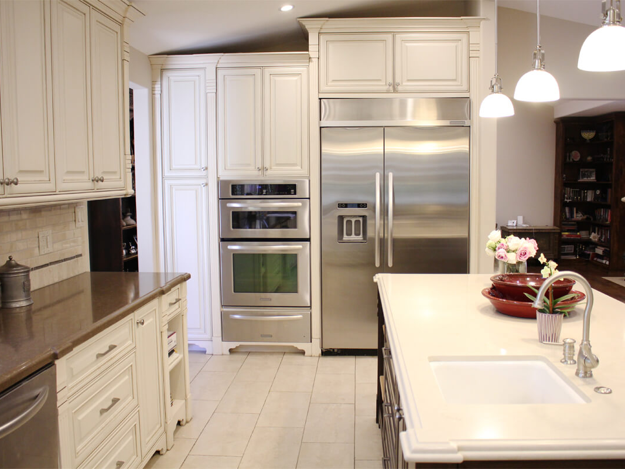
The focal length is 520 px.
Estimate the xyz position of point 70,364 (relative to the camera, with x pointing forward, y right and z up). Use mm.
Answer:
(1779, -821, -441)

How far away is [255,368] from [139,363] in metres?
1.68

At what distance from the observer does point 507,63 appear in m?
4.49

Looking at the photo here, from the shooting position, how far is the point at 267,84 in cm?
408

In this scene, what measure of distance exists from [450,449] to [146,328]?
1755mm

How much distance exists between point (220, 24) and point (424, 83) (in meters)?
1.60

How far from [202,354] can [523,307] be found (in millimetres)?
2975

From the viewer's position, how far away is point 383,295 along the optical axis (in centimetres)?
245

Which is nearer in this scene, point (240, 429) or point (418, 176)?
point (240, 429)

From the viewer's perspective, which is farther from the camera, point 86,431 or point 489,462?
point 86,431

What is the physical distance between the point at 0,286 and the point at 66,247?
674 millimetres

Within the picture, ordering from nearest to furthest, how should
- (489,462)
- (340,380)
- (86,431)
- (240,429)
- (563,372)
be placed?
1. (489,462)
2. (563,372)
3. (86,431)
4. (240,429)
5. (340,380)

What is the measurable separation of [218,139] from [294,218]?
0.88m

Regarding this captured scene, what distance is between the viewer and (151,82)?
4181 millimetres

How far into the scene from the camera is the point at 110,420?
2067 mm

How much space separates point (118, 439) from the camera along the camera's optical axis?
2.15 metres

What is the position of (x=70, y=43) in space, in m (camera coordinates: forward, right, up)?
(2.40, -1.11, 0.88)

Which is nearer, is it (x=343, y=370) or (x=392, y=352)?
(x=392, y=352)

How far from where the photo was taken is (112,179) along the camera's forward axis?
9.35 ft

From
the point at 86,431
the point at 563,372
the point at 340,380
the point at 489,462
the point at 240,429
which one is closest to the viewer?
the point at 489,462

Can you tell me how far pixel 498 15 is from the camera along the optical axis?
14.7ft

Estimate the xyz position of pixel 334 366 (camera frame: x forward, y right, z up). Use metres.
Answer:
(3.96, 0.17, -1.01)

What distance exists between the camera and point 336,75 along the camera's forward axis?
13.1ft
